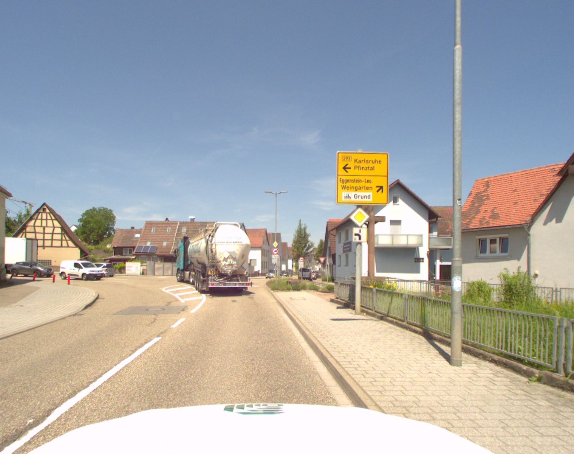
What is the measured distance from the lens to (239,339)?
7.47m

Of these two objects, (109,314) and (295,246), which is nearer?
(109,314)

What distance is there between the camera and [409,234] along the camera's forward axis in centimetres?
3128

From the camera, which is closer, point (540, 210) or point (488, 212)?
point (540, 210)

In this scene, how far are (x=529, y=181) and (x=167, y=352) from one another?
22.0 meters

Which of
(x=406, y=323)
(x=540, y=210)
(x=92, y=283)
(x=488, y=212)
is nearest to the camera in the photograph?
(x=406, y=323)

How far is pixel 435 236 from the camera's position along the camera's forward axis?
35.9 m

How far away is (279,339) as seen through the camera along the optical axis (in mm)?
7571

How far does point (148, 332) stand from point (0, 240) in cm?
2702

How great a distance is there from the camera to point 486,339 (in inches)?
230

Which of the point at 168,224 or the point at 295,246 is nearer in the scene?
the point at 295,246

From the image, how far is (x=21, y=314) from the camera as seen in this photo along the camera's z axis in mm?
11070

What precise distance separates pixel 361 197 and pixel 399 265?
72.6ft

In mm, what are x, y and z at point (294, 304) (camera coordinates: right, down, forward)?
(229, 2870, 13600)

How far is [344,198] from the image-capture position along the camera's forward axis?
35.8ft

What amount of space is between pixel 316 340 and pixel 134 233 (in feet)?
183

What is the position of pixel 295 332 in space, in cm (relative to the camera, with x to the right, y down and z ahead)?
(16, 240, 831)

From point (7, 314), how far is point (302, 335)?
9812 millimetres

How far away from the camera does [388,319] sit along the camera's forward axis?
29.5 ft

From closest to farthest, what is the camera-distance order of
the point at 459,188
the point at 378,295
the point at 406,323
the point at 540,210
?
the point at 459,188 → the point at 406,323 → the point at 378,295 → the point at 540,210

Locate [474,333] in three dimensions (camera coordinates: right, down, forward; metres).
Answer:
(2.94, 1.69, 6.07)

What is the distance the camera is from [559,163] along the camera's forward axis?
20997mm

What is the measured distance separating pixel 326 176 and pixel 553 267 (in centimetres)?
1401
